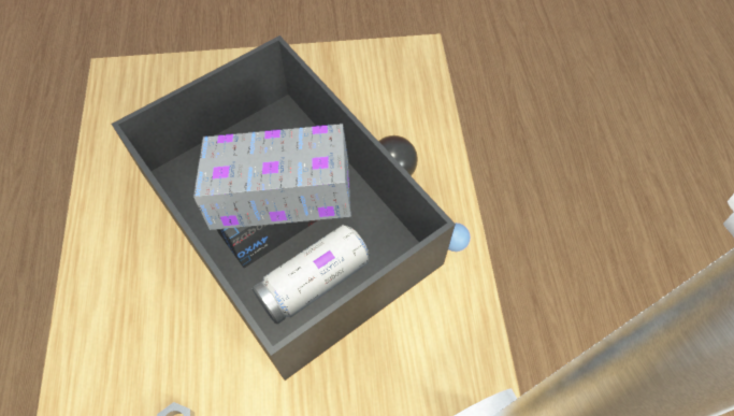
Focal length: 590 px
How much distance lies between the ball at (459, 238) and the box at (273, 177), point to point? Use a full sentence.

Going straight from the ball at (459, 238) to the box at (273, 177) covers 10.4 inches.

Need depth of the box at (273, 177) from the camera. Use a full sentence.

The estimated depth of the box at (273, 177) from the camera is 26.7 inches.

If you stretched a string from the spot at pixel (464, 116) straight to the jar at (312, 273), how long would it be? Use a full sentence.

distance from the spot at pixel (464, 116) to the jar at (312, 273) is roughly 53.6 inches

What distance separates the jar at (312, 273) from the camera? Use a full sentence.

The jar at (312, 273) sits 28.8 inches from the camera.

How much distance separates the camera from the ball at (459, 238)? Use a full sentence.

The range from the camera to the ball at (459, 238) is 30.8 inches.

